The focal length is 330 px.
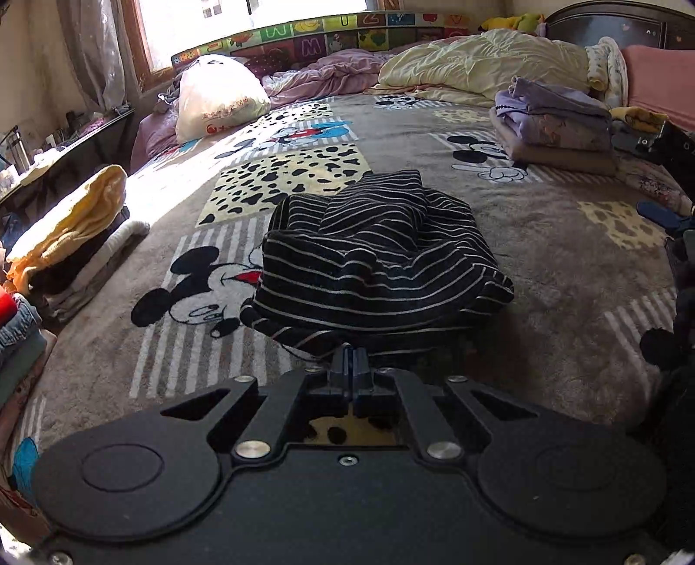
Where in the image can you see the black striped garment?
[378, 257]

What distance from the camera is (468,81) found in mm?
865

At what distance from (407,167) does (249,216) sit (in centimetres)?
28.0

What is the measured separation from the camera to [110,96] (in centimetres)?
122.1

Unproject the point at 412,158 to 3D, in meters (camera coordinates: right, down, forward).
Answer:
(0.119, -0.226, 0.568)

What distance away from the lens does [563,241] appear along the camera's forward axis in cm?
34.3

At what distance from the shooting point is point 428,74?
976 millimetres

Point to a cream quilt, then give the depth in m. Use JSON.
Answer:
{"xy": [482, 65], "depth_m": 0.818}

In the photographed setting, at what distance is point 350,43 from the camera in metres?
1.430

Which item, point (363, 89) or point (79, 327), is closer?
point (79, 327)

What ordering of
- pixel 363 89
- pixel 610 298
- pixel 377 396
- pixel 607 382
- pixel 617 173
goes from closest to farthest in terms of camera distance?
pixel 377 396, pixel 607 382, pixel 610 298, pixel 617 173, pixel 363 89

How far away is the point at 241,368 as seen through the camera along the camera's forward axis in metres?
0.271

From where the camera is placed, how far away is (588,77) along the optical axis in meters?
0.734

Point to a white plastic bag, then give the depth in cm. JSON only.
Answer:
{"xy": [216, 95], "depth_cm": 100.4}

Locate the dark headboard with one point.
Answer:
(626, 21)

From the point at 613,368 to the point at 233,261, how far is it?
1.447ft

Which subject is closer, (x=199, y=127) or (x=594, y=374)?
(x=594, y=374)

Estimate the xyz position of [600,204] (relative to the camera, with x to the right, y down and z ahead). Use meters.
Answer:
(0.408, -0.122, 0.400)

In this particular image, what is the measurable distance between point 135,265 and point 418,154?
1.777 ft

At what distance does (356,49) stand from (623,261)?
160.1 cm

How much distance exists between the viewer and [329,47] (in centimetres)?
143.3

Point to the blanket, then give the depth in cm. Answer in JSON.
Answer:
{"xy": [564, 243], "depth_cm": 34.1}
